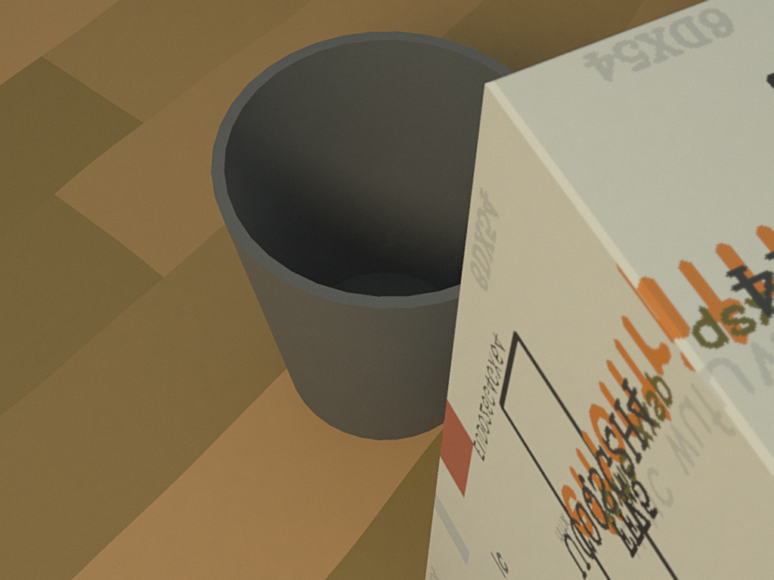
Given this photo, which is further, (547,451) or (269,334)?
(269,334)

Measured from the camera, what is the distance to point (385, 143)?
31.8 centimetres

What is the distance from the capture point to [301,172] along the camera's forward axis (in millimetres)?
314

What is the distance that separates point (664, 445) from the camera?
13.9 centimetres

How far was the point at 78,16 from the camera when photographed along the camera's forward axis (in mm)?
422

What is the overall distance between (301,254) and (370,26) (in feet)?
0.41

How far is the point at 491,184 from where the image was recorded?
157 mm

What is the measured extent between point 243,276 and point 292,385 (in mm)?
42

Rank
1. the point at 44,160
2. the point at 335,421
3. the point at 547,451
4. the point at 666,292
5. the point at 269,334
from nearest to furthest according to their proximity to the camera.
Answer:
the point at 666,292, the point at 547,451, the point at 335,421, the point at 269,334, the point at 44,160

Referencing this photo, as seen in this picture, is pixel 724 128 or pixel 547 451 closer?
pixel 724 128

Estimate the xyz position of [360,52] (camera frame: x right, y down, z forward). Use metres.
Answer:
(-0.007, -0.060, 0.294)

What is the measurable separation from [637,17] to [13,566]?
0.28 meters

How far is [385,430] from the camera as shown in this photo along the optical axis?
1.062ft

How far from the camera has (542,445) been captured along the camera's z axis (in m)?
0.18

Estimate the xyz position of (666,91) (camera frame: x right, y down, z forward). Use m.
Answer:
(0.035, -0.025, 0.145)

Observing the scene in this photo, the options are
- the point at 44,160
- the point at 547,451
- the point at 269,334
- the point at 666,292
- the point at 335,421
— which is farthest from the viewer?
the point at 44,160

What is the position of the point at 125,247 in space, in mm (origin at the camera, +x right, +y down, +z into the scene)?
(-82, -13, 367)

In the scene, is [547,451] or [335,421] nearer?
[547,451]

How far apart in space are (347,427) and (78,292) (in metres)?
0.10

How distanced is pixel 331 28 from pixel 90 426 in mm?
172

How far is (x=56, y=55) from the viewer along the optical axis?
0.41m

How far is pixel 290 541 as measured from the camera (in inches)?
12.40
